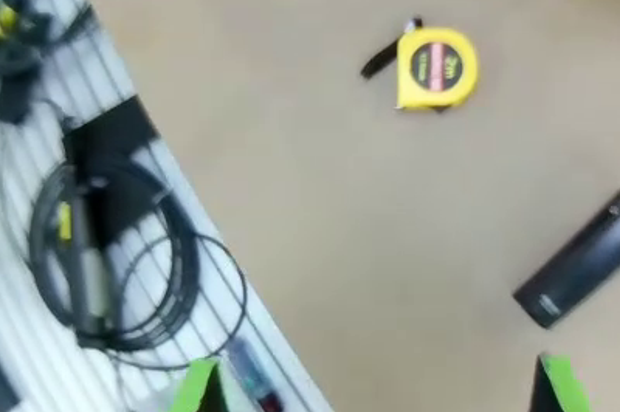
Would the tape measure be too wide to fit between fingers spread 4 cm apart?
Yes.
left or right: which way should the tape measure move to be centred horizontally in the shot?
Left.
